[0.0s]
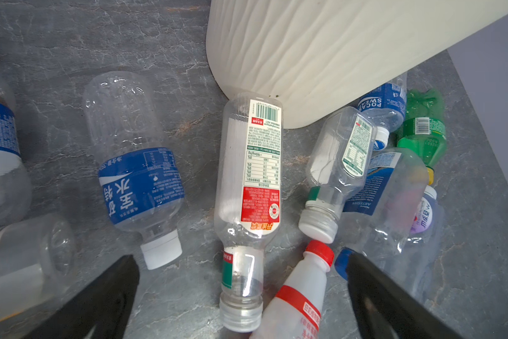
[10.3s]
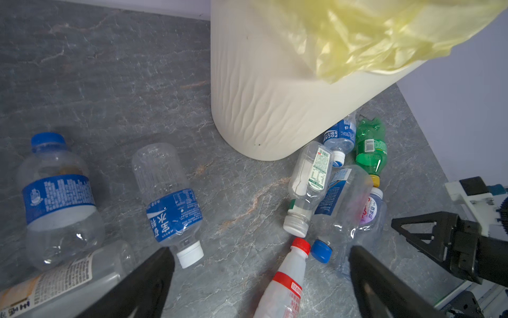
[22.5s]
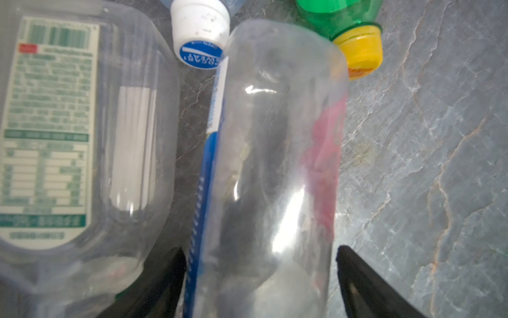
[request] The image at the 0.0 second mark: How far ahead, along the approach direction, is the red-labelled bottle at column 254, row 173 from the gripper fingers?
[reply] 10.7 centimeters
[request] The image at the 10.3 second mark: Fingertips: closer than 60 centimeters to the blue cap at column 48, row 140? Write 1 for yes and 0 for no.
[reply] 1
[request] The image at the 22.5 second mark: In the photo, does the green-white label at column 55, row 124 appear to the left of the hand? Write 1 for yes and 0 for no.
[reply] 1
